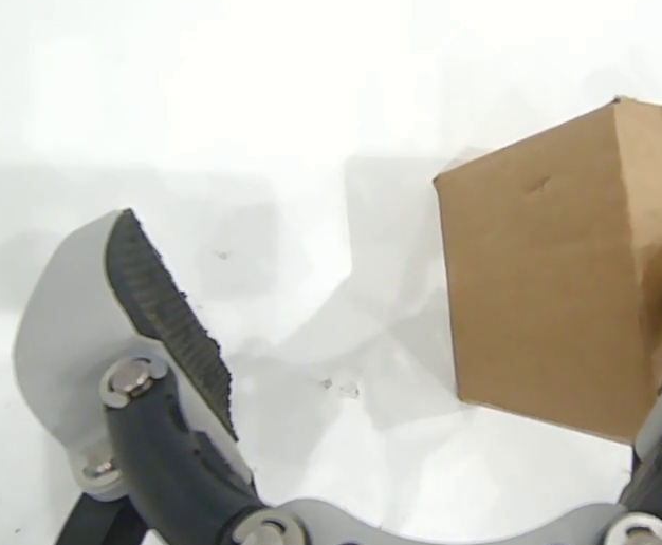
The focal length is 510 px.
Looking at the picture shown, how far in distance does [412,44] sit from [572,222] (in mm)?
98

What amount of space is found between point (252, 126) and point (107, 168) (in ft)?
0.13

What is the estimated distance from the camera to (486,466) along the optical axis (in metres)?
0.18

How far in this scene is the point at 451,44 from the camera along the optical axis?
18.4 cm

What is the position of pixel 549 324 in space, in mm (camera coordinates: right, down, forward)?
(58, 15, 131)

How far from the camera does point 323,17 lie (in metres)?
0.17

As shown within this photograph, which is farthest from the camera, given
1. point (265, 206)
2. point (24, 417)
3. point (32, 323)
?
point (265, 206)

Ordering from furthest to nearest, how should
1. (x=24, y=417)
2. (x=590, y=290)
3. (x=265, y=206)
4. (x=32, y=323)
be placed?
(x=265, y=206), (x=24, y=417), (x=590, y=290), (x=32, y=323)

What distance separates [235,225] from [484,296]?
0.08m

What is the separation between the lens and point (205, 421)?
89 millimetres

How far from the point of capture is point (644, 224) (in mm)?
102

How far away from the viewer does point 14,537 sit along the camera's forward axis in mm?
136

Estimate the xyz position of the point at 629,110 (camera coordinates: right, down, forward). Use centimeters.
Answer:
(6.8, -3.7, 10.2)

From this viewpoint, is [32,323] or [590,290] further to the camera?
[590,290]

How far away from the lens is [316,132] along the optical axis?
0.16m

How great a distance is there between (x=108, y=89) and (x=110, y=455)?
10.0 centimetres

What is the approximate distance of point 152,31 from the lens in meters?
0.15

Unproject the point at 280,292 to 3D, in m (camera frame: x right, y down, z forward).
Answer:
(-0.014, 0.006, 0.159)

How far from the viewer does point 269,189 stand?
0.16 metres

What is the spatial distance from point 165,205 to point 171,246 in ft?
0.04

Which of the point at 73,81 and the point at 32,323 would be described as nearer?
the point at 32,323

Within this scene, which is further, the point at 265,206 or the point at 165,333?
the point at 265,206

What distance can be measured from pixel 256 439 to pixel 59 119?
3.92 inches
